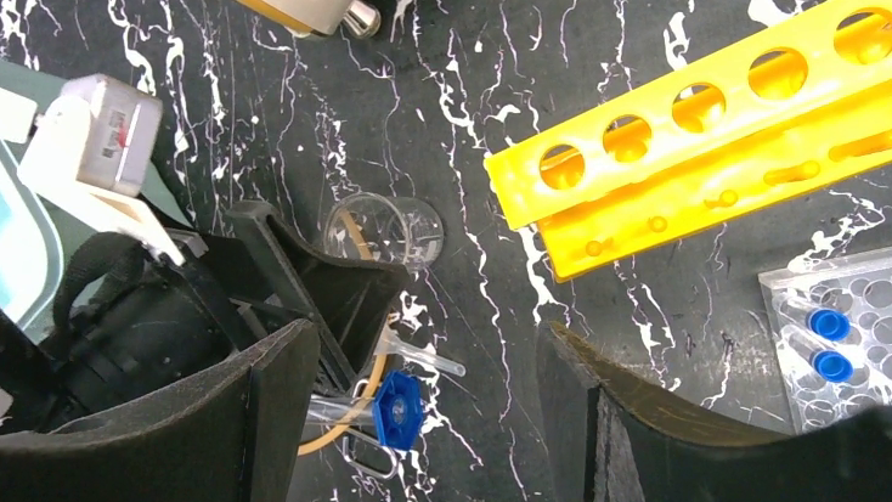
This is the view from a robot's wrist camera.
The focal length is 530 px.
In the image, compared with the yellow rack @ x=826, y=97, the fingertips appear lower.
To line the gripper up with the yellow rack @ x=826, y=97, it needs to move 16.2 cm to the right.
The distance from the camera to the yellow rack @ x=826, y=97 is 21.1 cm.
